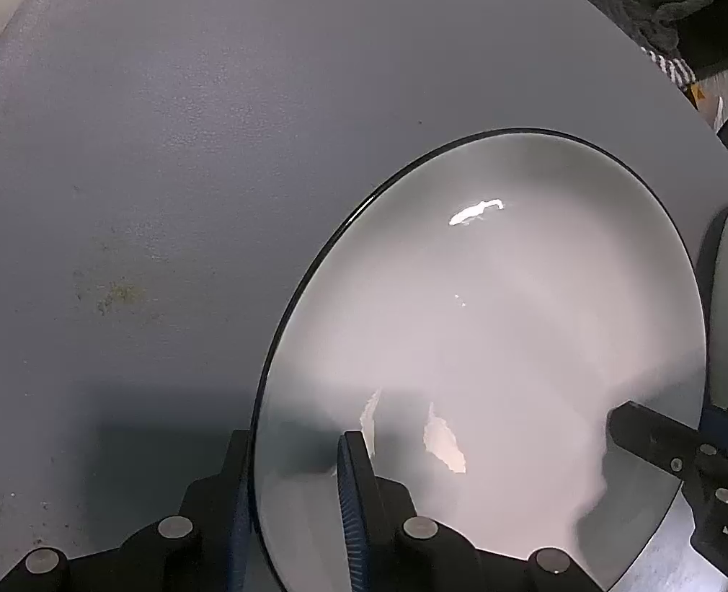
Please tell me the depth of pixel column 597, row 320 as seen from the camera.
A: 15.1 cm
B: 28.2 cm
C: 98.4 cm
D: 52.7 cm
A: 15.1 cm
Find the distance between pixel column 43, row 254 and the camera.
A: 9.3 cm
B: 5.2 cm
A: 9.3 cm
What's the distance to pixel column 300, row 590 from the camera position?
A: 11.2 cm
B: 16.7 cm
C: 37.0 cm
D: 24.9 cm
A: 11.2 cm
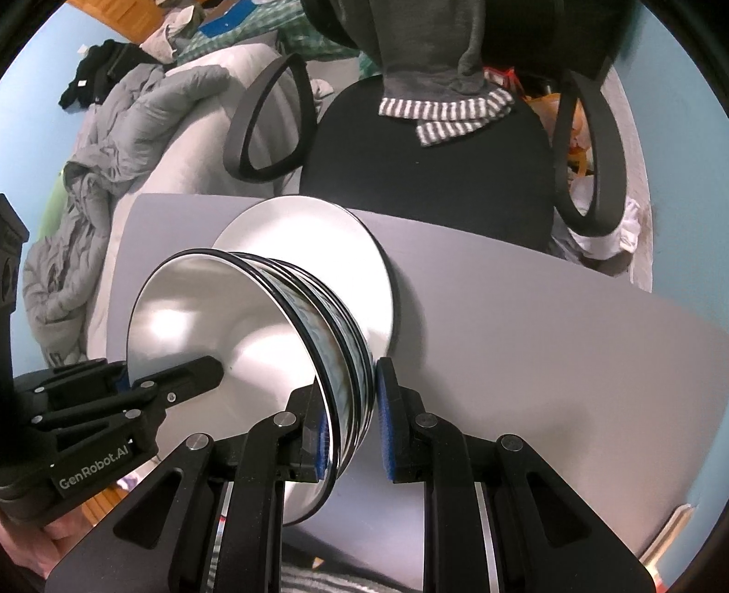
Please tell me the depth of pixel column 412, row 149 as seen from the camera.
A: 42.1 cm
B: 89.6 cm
A: 42.1 cm
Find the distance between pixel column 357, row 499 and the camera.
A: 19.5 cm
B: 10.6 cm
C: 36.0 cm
A: 19.5 cm
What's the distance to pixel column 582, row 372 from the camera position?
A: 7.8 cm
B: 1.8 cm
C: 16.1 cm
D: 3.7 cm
C: 16.1 cm
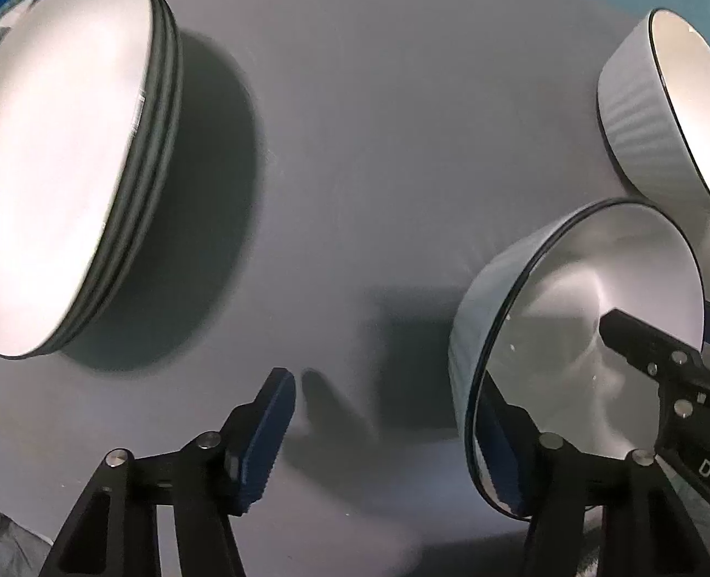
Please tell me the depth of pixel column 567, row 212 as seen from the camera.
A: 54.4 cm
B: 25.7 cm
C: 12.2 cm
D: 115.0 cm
C: 12.2 cm
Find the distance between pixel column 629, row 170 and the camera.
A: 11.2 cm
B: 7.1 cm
A: 11.2 cm
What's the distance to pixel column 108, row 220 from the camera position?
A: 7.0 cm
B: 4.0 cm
A: 7.0 cm
